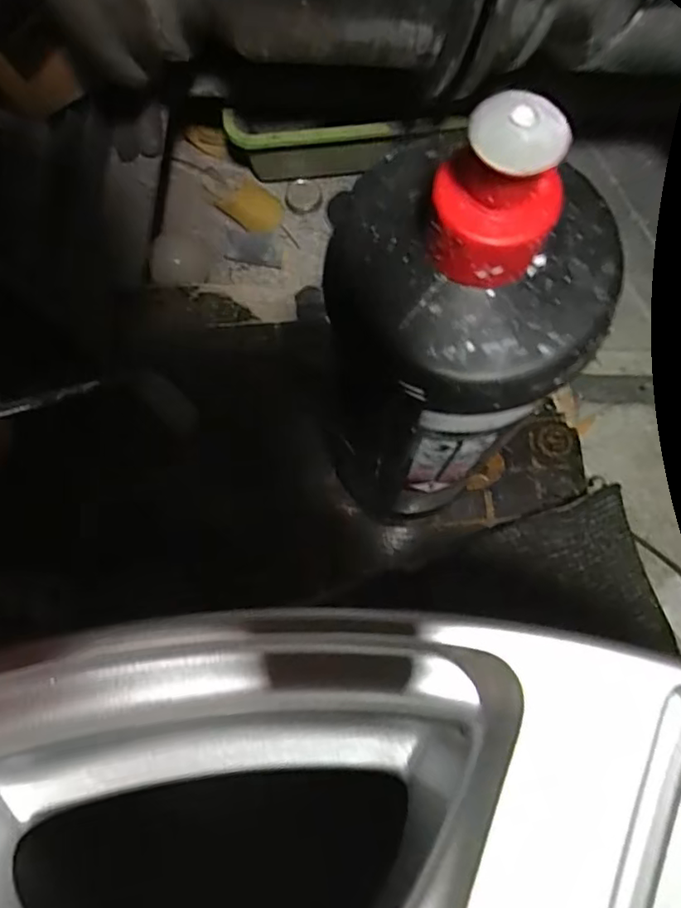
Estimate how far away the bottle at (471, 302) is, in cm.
20.0
